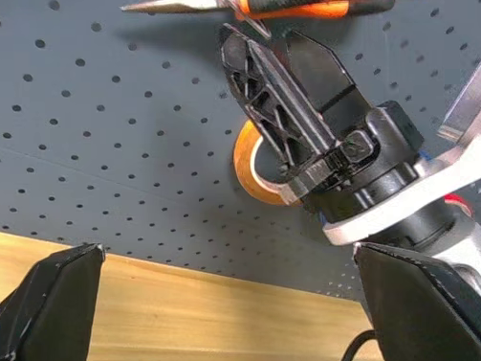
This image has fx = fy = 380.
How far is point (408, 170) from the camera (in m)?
0.15
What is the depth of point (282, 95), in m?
0.15
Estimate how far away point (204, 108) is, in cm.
27.0
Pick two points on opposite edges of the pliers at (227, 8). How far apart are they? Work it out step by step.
Physical size ≈ 14.2 cm
Opposite edges: (121, 8), (390, 8)
Size in the image = 390 - 121 = 269 px
